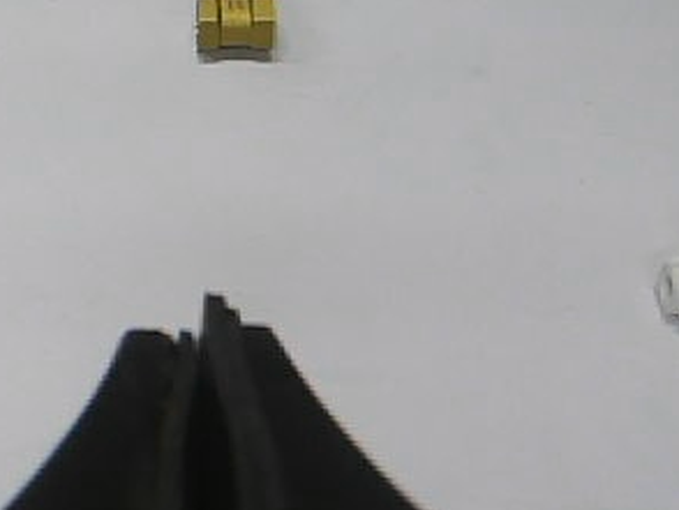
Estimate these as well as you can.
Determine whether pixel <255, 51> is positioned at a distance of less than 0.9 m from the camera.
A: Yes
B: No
A
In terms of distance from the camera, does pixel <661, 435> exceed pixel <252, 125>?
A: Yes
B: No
B
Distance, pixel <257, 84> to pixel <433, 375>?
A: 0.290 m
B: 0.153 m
B
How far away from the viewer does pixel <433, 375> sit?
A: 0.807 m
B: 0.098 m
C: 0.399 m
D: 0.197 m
C
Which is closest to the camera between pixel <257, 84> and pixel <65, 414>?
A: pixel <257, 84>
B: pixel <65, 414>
B
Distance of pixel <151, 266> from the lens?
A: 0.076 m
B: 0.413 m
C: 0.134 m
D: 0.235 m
B
